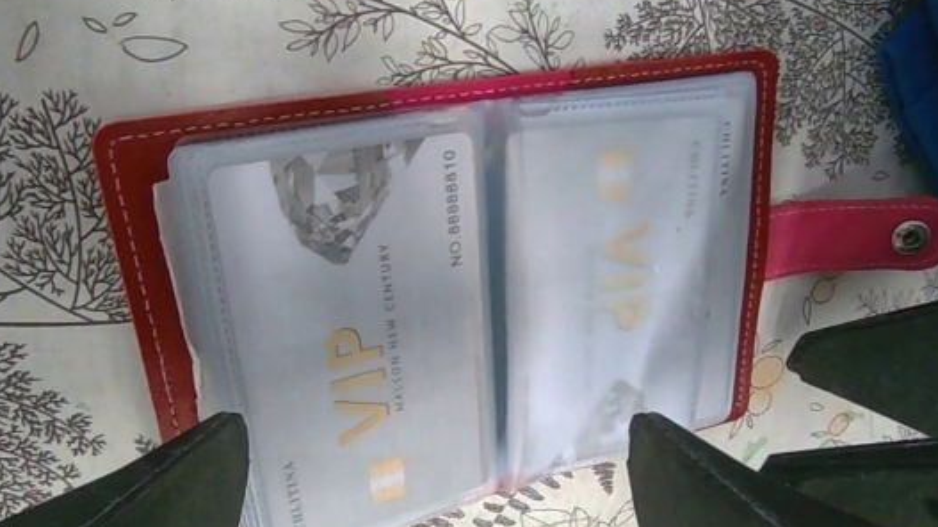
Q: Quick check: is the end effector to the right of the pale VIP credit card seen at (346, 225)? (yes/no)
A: yes
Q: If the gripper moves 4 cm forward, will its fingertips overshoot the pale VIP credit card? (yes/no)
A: yes
